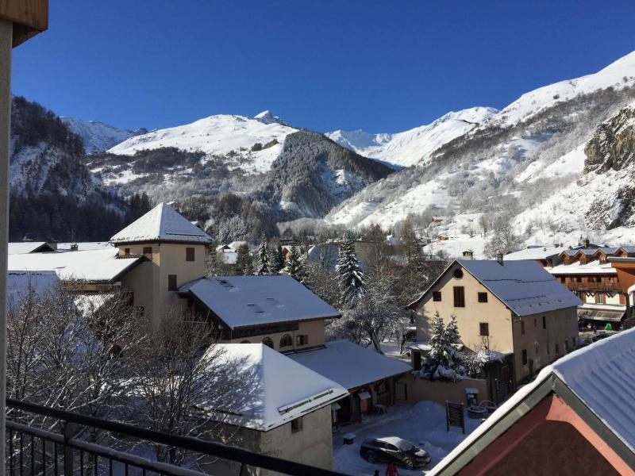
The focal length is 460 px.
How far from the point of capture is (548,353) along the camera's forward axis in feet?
124

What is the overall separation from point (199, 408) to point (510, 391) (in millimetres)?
23883

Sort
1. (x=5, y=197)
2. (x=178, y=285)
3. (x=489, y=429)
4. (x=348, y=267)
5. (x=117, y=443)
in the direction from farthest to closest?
(x=348, y=267) > (x=178, y=285) > (x=117, y=443) > (x=489, y=429) > (x=5, y=197)

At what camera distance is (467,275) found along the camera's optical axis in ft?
117

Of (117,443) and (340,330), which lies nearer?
(117,443)

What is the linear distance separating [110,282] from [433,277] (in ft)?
172

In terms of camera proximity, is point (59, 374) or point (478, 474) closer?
point (478, 474)

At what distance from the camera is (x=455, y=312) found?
3594 cm

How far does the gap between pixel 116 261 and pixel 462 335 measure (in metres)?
25.3

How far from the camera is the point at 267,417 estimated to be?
631 inches

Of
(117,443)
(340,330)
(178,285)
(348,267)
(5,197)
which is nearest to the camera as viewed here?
(5,197)

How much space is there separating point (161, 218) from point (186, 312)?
6665 millimetres

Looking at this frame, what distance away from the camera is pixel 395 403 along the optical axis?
102 ft

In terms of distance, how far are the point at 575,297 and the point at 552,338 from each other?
278 inches

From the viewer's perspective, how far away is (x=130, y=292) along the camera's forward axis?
92.5 feet

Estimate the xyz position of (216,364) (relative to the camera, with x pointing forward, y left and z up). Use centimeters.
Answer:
(1855, 406, -508)

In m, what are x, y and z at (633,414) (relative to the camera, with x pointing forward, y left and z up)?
(3.18, -2.17, -1.21)

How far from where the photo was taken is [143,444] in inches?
569

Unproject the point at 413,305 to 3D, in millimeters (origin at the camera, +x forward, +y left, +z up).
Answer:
(38094, -7942, -5523)

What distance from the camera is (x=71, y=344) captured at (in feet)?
55.1

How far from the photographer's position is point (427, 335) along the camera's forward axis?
37469 millimetres

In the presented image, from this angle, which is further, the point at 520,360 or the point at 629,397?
the point at 520,360

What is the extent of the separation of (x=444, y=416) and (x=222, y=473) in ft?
50.2
